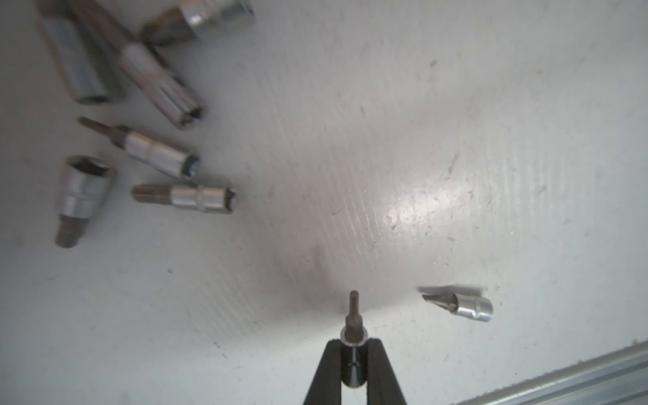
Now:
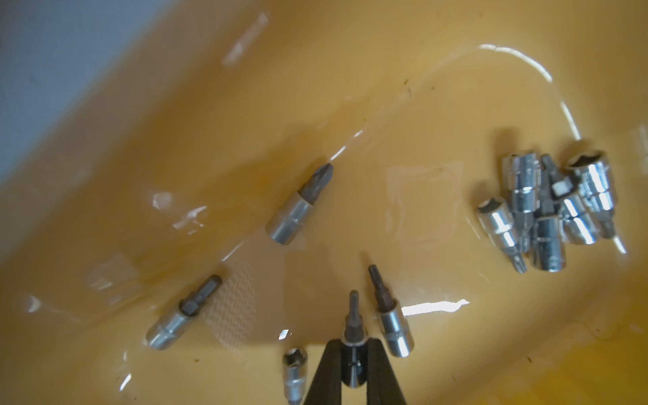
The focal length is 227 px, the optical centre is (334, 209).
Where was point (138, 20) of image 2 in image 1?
out of view
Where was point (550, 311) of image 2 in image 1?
out of view
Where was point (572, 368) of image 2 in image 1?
out of view
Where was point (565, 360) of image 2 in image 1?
out of view
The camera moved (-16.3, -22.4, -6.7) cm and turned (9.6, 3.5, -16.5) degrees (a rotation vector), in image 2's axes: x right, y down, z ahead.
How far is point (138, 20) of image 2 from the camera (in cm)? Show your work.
Same point in image 1: out of view, so can't triangulate
Depth by eye ≈ 8.1 cm
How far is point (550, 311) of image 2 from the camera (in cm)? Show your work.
Same point in image 1: out of view, so can't triangulate
Depth by eye ≈ 11.0 cm
